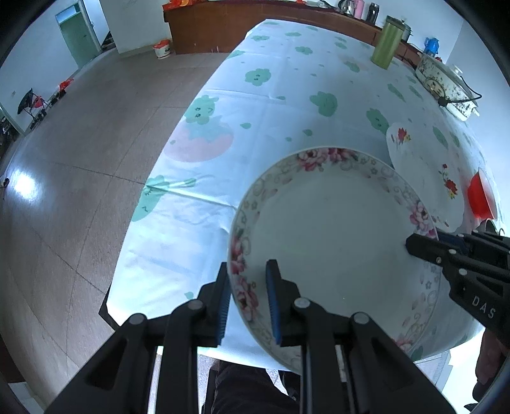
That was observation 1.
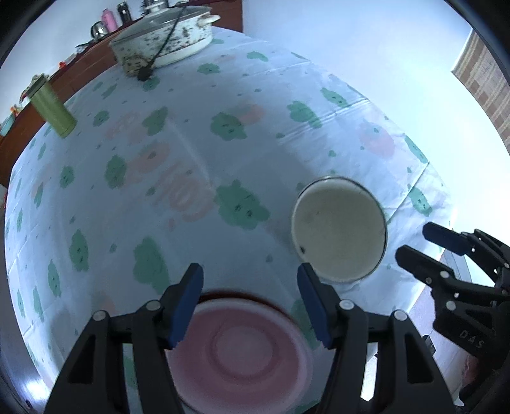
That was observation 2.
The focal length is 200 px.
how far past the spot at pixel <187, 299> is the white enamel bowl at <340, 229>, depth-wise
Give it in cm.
12.6
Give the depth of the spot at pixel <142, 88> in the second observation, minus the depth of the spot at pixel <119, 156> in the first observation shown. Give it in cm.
-91.3
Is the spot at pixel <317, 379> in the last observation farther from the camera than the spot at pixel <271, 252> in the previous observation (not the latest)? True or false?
True.
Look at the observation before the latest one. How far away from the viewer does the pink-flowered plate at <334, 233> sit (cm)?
14.1
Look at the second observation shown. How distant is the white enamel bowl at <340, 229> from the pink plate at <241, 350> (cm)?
17.4
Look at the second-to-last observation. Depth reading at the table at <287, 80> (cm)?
26.4
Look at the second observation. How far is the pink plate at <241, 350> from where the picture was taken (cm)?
16.2
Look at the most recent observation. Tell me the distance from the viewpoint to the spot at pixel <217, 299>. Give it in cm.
13.4
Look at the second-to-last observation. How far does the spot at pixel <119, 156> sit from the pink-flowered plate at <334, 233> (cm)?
160.3
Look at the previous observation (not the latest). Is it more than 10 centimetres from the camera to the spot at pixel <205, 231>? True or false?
True.
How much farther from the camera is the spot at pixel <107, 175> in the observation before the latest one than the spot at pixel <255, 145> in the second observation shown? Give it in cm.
92.3
